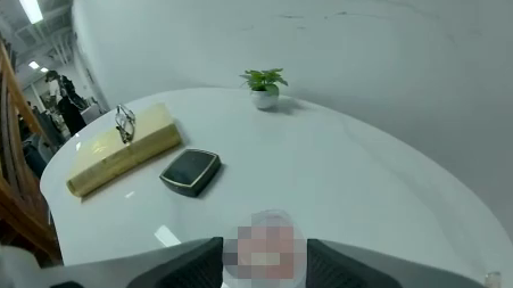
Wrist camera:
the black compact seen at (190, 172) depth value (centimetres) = 21.3
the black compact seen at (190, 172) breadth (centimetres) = 7.1
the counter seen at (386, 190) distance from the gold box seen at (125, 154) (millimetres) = 388
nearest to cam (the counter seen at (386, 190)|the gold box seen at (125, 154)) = counter
